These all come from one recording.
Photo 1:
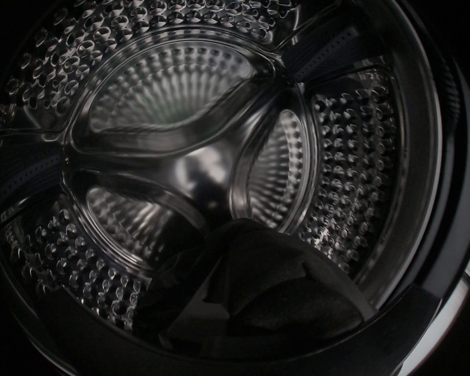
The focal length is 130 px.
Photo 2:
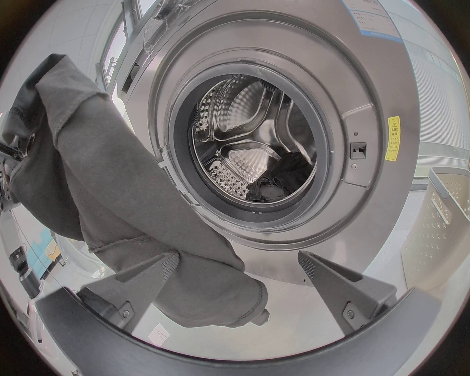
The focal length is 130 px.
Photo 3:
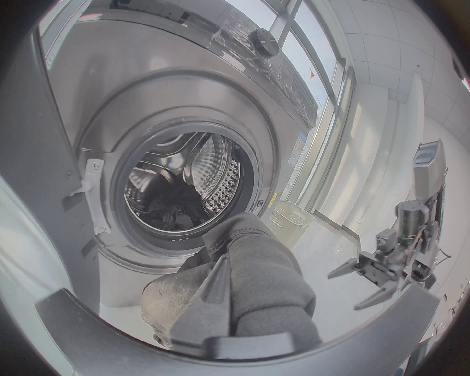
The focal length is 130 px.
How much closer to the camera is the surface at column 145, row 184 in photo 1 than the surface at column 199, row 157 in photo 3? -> 0.35m
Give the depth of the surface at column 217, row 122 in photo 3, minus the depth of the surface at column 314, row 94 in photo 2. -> 0.08m
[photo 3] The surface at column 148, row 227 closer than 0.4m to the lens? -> yes
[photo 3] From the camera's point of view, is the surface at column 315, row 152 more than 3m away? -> no
